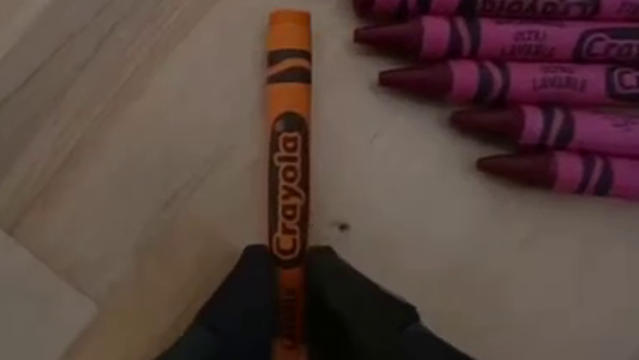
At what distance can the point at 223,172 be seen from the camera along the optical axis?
97mm

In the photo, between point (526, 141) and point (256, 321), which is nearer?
point (256, 321)

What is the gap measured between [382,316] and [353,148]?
0.034 meters

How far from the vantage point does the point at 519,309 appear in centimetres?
10.8

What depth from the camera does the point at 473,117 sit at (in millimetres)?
103

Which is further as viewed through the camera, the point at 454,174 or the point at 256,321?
the point at 454,174

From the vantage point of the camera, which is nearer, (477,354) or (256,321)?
(256,321)

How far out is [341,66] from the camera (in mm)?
101

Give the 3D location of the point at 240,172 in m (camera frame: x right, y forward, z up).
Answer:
(-0.014, 0.098, 0.001)

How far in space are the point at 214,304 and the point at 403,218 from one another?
0.040 meters

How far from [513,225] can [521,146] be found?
0.015 metres

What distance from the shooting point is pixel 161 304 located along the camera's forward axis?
96mm

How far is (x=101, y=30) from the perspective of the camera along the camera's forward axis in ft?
0.304

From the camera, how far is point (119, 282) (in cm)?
9.4

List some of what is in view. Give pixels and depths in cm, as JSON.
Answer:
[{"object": "orange crayon", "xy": [286, 127], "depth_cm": 9.6}]

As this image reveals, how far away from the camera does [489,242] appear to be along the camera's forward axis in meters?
0.107

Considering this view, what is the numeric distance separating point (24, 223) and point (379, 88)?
0.220 feet

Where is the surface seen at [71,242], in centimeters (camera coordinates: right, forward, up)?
(-4.4, 9.2, -1.1)
